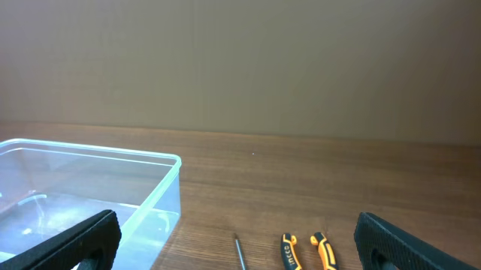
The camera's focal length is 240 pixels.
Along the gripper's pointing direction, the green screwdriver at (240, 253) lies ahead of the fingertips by 14 centimeters.
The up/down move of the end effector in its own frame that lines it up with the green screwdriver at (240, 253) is 19 centimeters down.
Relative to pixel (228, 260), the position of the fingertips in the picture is higher.
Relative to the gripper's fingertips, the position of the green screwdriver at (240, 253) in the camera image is lower.
